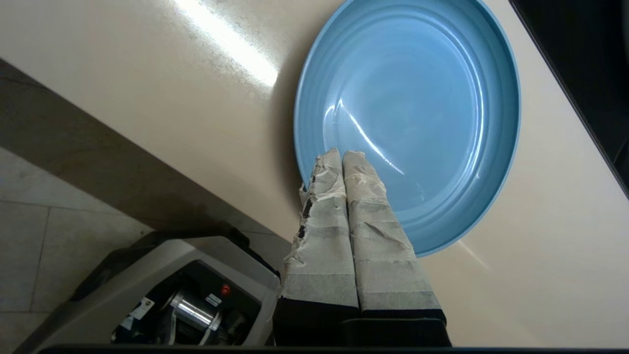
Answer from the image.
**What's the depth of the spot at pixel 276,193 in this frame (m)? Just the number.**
0.218

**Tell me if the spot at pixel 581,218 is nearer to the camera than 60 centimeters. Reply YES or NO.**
YES

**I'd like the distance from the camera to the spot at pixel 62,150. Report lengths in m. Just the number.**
0.883

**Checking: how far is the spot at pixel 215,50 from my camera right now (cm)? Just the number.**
18.7

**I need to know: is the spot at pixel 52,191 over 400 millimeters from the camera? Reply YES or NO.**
YES

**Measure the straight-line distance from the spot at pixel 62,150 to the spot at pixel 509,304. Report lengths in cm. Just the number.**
108.7

